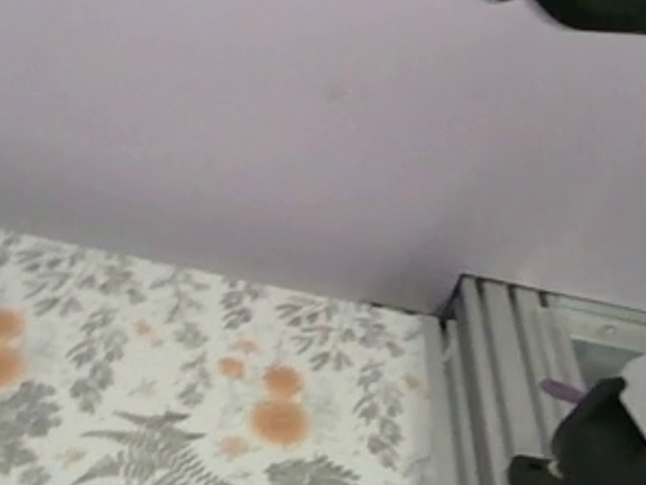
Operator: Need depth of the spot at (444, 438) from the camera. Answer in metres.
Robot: 0.678 m
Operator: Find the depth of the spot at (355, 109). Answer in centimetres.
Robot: 75.5 cm
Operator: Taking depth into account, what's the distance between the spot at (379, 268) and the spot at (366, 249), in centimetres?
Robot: 2.4 cm
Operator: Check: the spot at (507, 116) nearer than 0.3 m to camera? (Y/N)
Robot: N
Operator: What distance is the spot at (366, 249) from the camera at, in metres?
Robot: 0.828 m
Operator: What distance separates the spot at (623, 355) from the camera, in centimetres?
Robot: 80.4 cm
